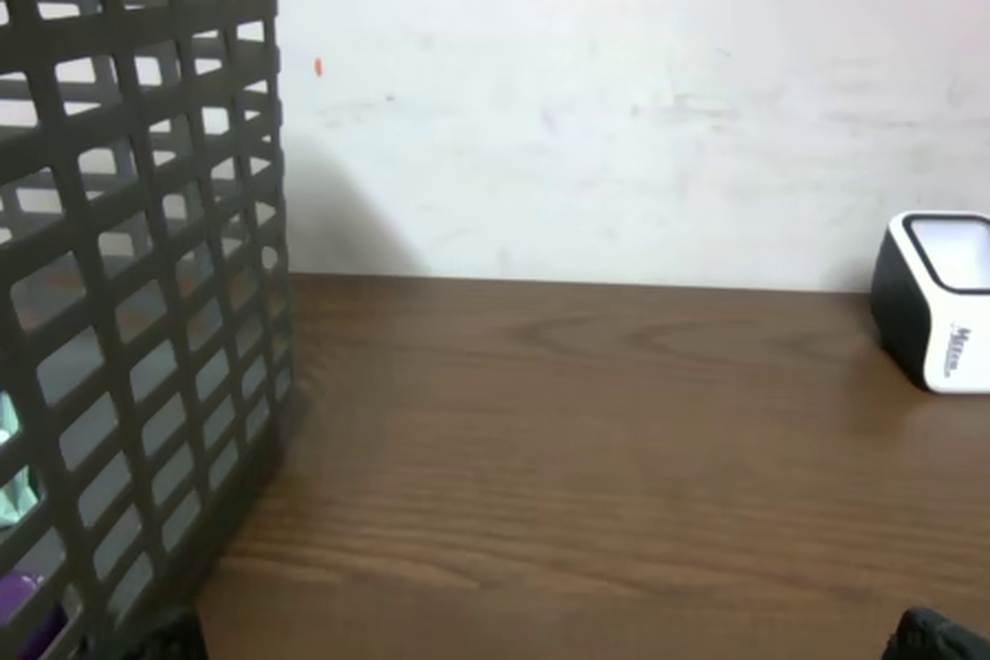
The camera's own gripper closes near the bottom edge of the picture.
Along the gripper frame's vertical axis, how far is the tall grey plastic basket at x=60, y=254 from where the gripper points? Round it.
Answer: Up: 2cm.
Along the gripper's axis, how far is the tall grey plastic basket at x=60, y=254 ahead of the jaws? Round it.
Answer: Approximately 12cm.
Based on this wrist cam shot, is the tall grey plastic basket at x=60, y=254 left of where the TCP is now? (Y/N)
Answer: Y.
